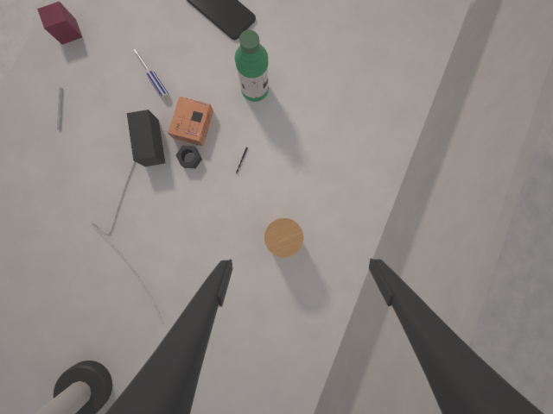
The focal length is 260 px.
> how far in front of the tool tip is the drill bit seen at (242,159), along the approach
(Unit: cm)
37.0
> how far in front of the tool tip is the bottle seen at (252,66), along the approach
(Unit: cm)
34.4
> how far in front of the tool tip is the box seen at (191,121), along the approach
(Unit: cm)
37.6
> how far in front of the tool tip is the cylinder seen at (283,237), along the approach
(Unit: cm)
22.8
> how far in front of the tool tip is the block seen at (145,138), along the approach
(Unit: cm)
34.0
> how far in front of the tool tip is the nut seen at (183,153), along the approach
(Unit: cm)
36.3
